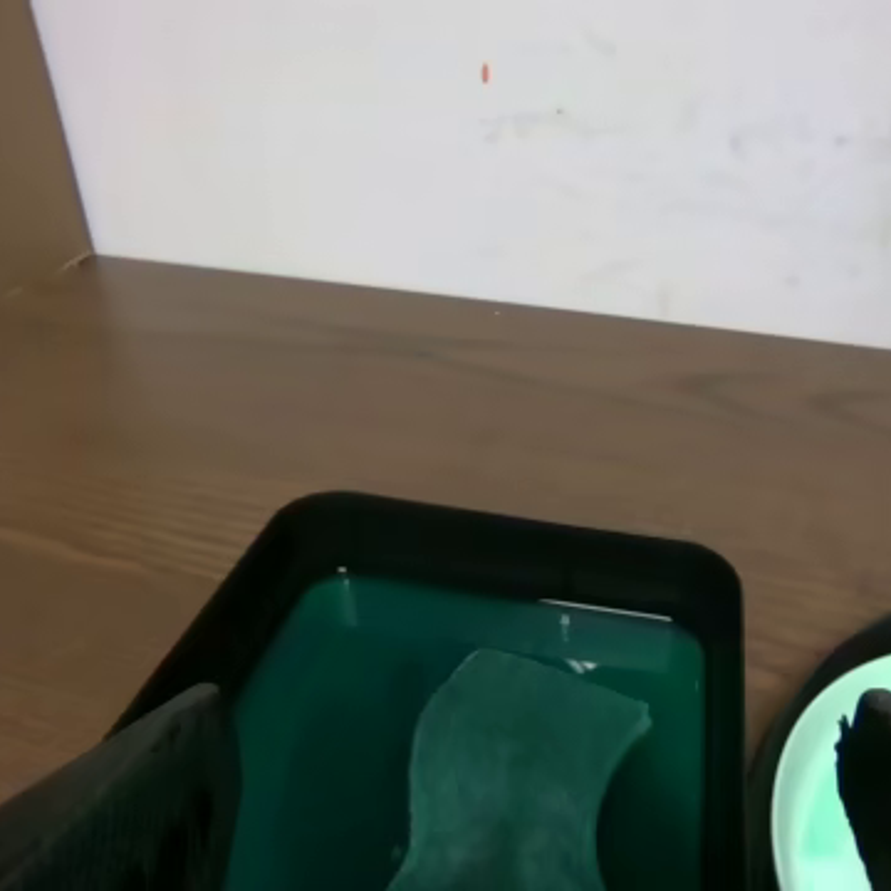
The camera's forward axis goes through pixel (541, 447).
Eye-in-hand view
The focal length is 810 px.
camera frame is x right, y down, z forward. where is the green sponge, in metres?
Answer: (-0.005, 0.091, 0.255)
